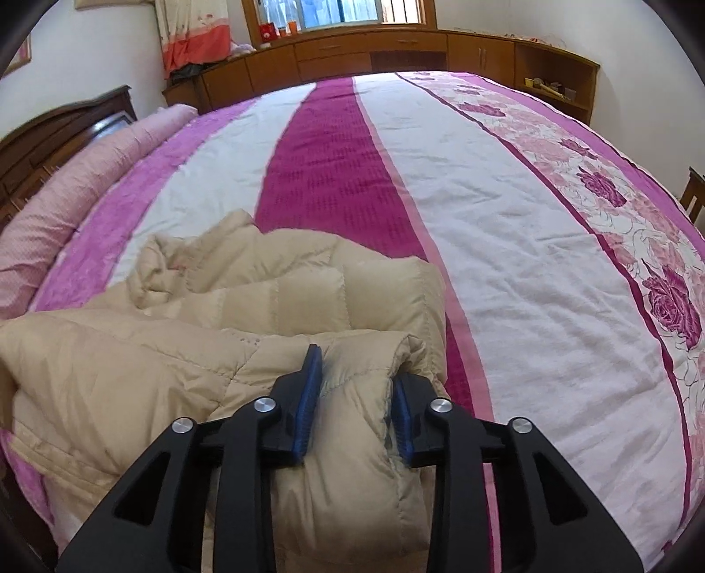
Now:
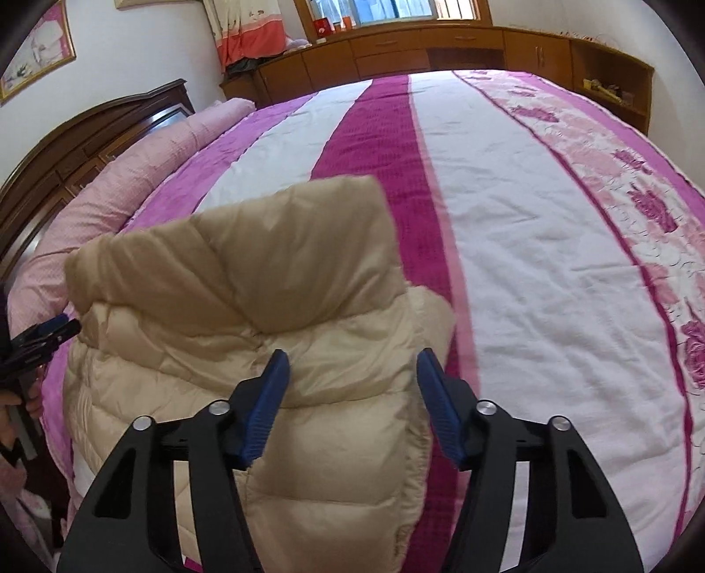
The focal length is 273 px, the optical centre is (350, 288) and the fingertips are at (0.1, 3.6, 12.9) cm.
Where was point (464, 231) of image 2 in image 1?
[430, 212]
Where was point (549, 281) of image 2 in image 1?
[519, 250]
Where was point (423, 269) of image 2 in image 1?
[397, 250]
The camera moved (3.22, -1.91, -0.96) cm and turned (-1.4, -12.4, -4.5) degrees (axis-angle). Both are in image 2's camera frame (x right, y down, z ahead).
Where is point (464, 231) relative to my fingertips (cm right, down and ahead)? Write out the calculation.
Same point in image 1: (430, 212)
Lens distortion: small
Corrected for the turn = (430, 212) rotated by (1.4, 12.4, 4.5) degrees = (507, 207)
Shift in x = 507 - 464 = 43 px
Pixels from centre = 507 - 350 = 157 px
Depth = (focal length * move right - pixels from centre * move ahead) / shift = (273 * 3.22 - 157 * (-0.96)) / 43 = (879.06 - (-150.72)) / 43 = 1029.78 / 43 = 23.9 cm
Right of the camera ~ 10.8 cm
Down from the camera ~ -5.5 cm
From the fingertips = (right, down, depth) - fingertips = (10.8, -5.5, 23.9) - (0.1, 3.6, 12.9) = (10.7, -9.1, 11.0) cm
Between the fingers? no
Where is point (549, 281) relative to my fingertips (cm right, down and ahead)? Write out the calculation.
Same point in image 1: (519, 250)
Lens distortion: too large to triangulate
Depth by eye ~ 18.1 cm
Right of the camera ~ 16.3 cm
Down from the camera ~ -0.6 cm
From the fingertips = (right, down, depth) - fingertips = (16.3, -0.6, 18.1) - (0.1, 3.6, 12.9) = (16.2, -4.2, 5.2) cm
Between the fingers? no
